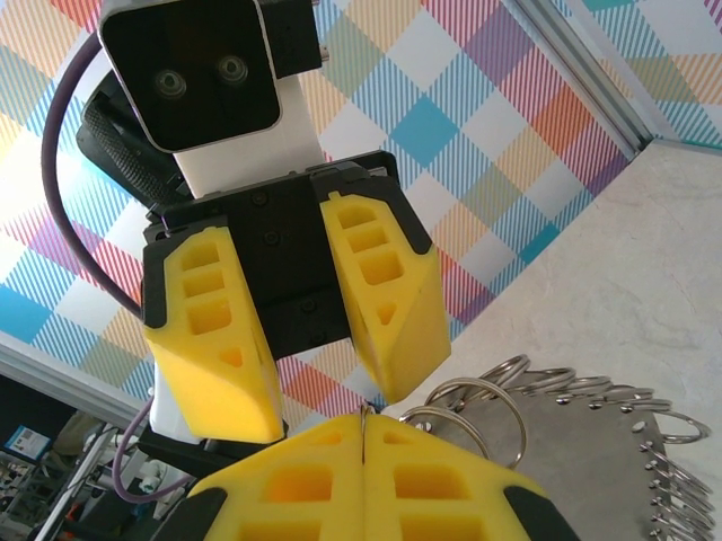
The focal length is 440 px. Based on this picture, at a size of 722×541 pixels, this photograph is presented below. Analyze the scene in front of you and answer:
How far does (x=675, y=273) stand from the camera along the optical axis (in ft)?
1.874

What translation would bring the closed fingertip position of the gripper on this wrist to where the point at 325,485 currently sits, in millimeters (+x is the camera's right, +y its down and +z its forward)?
(-6, 0, -21)

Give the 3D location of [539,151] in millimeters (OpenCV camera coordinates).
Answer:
(328, -215, 787)

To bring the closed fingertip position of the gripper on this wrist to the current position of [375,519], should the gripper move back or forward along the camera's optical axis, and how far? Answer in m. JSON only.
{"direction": "back", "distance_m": 0.036}

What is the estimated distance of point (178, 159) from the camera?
6.20 inches

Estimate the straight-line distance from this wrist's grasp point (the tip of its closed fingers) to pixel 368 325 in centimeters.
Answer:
2.4

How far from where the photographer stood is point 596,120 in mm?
777

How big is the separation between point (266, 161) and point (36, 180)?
71.4 cm

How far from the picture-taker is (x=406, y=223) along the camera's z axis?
0.124 meters

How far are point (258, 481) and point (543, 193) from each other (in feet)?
2.804

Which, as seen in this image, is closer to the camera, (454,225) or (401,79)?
(401,79)

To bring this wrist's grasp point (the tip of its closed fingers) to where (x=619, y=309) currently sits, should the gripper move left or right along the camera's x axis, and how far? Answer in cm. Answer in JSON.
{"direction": "right", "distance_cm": 36.1}

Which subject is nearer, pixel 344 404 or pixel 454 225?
pixel 454 225

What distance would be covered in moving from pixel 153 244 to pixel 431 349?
0.294 feet

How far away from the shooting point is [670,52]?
0.562 m

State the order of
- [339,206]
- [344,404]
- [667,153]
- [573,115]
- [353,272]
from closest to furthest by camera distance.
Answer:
[353,272] < [339,206] < [667,153] < [573,115] < [344,404]

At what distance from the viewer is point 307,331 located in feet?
0.571

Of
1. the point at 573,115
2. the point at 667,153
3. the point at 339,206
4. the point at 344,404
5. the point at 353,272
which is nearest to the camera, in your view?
the point at 353,272

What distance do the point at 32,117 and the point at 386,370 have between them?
0.785 meters

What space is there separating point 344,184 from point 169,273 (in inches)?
2.32

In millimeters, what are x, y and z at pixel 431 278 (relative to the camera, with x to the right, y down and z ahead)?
(19, 2, 109)

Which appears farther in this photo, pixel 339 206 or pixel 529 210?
pixel 529 210

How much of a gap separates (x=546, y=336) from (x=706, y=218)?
0.854 feet

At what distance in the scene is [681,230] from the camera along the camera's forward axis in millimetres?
600

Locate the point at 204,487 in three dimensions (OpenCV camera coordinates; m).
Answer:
(-0.022, 0.032, 0.065)

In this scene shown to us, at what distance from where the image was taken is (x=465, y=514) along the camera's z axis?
0.058 metres

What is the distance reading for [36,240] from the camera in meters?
0.726
